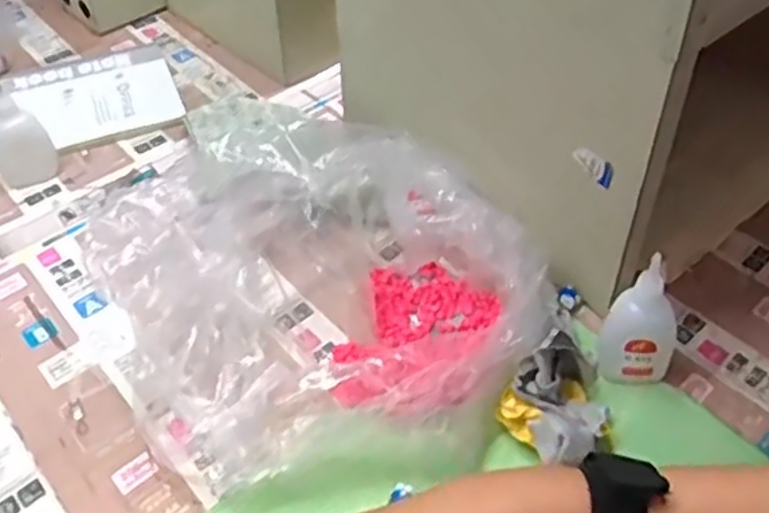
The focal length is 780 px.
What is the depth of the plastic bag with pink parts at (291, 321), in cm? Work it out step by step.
Edge pixels: (92, 278), (548, 278)
Real size ≈ 28.6 cm
Size in the image = 548 − 92 = 456 px
Distance = focal length × real size / size in the image = 780 × 28.6 / 456 = 48.9 cm
